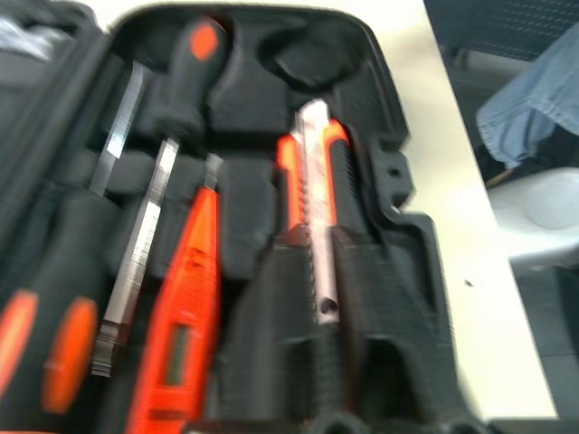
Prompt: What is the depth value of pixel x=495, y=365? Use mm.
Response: 120 mm, roughly.

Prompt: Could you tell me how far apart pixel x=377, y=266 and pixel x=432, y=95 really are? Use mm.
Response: About 163 mm apart.

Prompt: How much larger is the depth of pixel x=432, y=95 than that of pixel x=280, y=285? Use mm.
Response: Pixel x=432, y=95 is 131 mm farther back.

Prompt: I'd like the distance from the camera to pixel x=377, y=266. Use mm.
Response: It's about 75 mm away.

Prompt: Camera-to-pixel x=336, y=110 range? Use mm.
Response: Around 160 mm.

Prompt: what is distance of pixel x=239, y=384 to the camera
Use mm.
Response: Roughly 64 mm from the viewpoint.

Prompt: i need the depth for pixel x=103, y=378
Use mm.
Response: Depth: 103 mm.

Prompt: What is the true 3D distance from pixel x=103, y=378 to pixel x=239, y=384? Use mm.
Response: About 61 mm, straight-line.

